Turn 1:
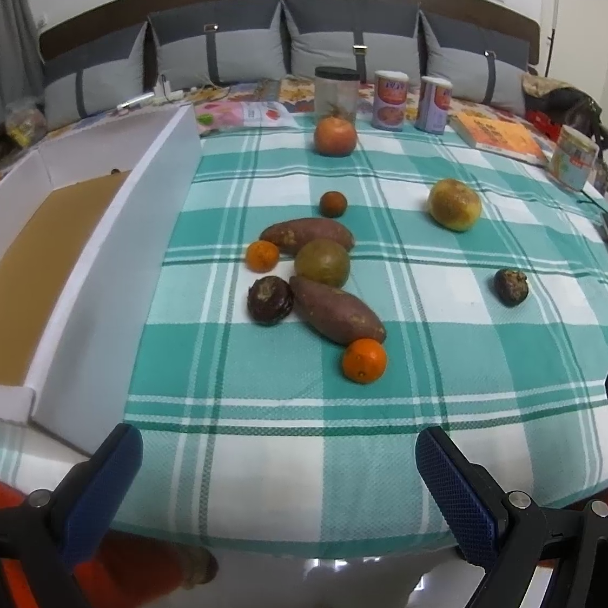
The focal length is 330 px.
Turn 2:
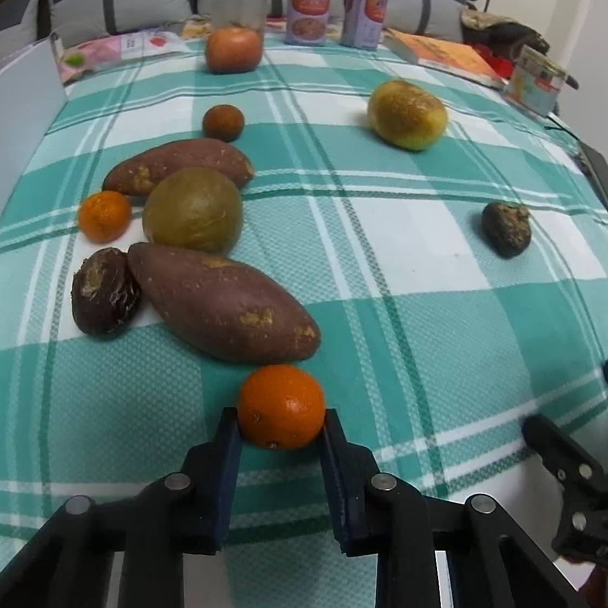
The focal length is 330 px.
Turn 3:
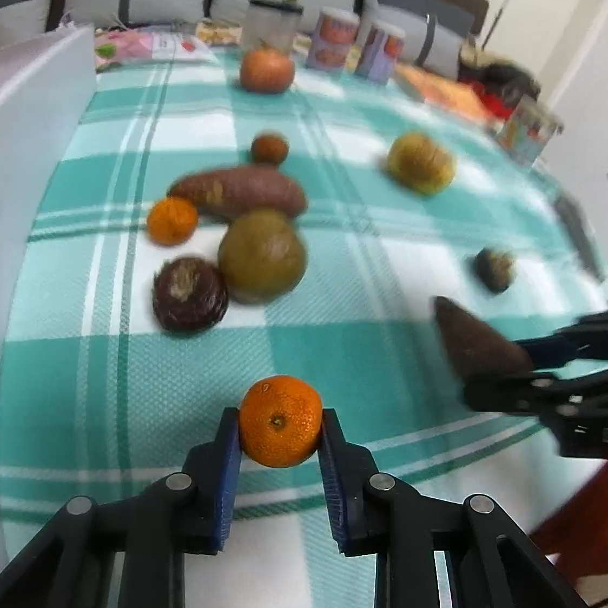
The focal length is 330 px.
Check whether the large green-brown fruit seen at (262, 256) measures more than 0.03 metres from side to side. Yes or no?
yes
